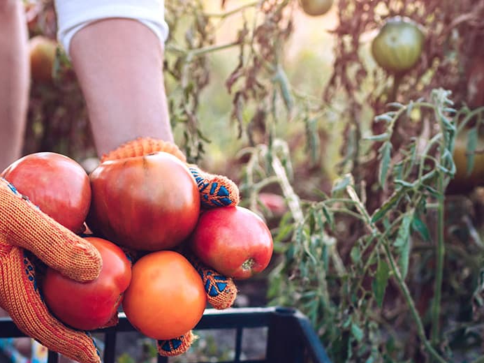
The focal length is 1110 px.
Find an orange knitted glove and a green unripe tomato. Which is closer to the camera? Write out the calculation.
Orange knitted glove: pixel (1, 242), depth ≈ 85.7 cm
Green unripe tomato: pixel (398, 45), depth ≈ 130.8 cm
Depths: 85.7 < 130.8
Answer: orange knitted glove
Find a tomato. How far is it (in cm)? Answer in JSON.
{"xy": [144, 202], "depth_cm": 87.3}
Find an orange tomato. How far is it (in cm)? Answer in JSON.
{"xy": [164, 295], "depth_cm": 88.1}
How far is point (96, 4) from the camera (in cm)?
110.2
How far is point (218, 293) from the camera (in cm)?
91.5
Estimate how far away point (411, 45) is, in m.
1.308
